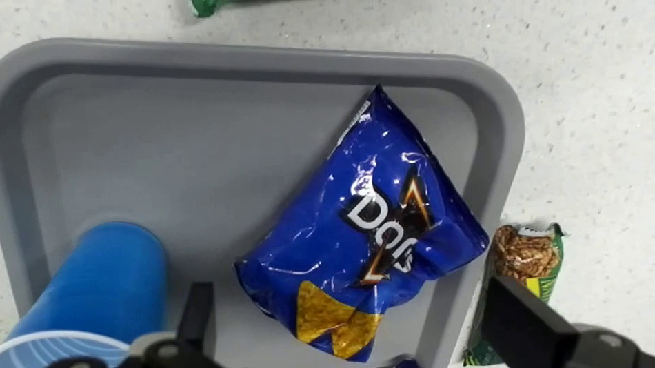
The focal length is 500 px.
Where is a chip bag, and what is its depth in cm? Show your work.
Position in the image: (334, 220)
Edges: (270, 316), (438, 162)
Span in the image = √((438 − 270)² + (316 − 162)²) = 228 px
True span ≈ 13.0 cm
Depth = focal length × true span / span in the image = 500 × 13.0 / 228 = 28.5 cm
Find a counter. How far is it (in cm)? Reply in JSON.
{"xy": [602, 103], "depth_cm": 29.3}
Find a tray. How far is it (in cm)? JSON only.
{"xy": [209, 151], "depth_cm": 29.6}
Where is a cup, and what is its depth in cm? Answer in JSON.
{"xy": [113, 282], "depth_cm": 25.2}
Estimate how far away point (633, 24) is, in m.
0.270
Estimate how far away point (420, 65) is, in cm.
26.1
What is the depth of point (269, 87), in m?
0.277
